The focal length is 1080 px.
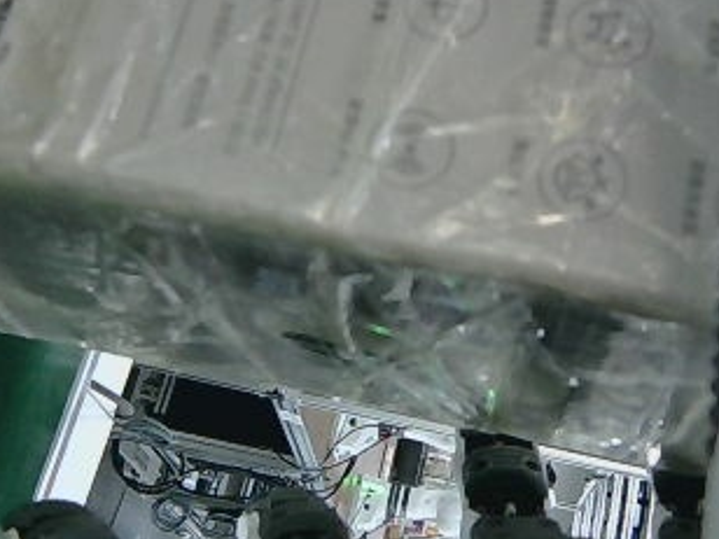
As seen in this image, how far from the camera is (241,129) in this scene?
0.474ft

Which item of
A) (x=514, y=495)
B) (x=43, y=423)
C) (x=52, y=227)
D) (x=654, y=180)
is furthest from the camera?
(x=43, y=423)

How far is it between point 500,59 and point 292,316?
1.95 inches

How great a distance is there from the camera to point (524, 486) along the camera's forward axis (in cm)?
19.6

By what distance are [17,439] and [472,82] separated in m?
0.164

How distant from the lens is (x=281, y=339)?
174 millimetres

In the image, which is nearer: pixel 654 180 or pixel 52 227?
pixel 654 180

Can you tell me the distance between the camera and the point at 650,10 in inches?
5.57

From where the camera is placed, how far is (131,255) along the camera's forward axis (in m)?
0.158

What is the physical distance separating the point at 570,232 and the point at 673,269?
0.013 metres

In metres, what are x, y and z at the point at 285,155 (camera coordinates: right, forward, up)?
(-0.010, 0.143, 0.015)

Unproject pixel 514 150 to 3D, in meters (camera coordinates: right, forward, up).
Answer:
(0.020, 0.140, 0.015)

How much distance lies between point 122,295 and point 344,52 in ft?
0.184

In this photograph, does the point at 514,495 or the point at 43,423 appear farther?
the point at 43,423

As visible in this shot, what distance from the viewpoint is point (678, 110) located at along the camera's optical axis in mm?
136

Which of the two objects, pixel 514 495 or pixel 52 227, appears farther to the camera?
pixel 514 495

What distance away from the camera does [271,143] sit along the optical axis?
14.4 cm

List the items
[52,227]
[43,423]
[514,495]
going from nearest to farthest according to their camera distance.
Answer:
[52,227] < [514,495] < [43,423]

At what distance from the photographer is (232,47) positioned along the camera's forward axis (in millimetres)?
148

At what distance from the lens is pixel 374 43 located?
0.146 metres

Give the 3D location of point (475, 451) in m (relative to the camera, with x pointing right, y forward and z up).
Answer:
(0.022, 0.202, -0.034)

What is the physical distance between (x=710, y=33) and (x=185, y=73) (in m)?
0.070

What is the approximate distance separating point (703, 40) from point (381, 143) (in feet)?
0.144
